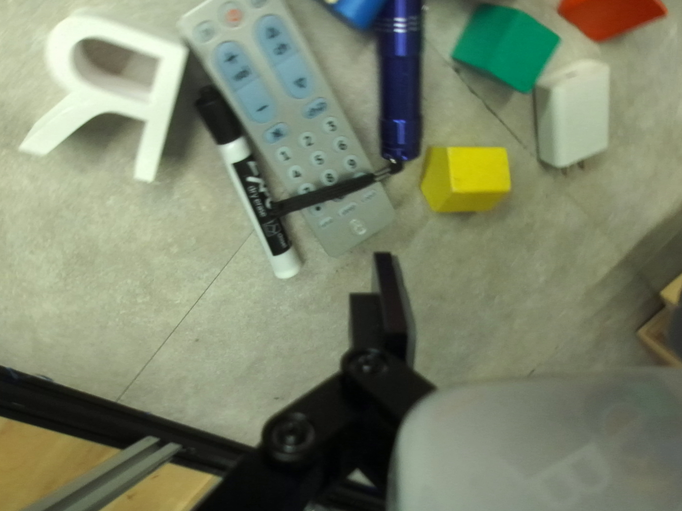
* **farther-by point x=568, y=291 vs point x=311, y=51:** 18.1 cm
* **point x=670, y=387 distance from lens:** 8.0 cm
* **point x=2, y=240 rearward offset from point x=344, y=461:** 16.4 cm
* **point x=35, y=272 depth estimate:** 28.1 cm
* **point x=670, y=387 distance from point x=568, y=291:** 37.6 cm
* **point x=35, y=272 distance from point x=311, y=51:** 19.4 cm
